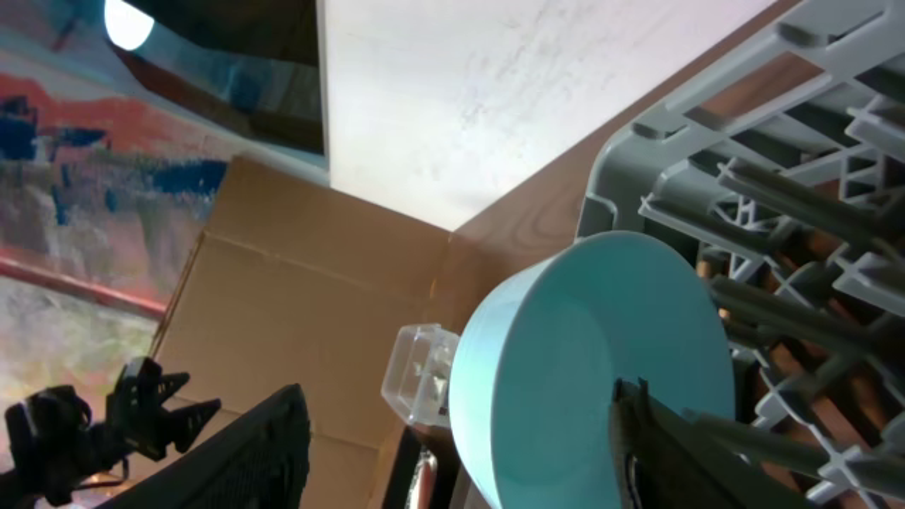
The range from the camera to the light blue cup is 5.9 inches.
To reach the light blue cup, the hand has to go right.
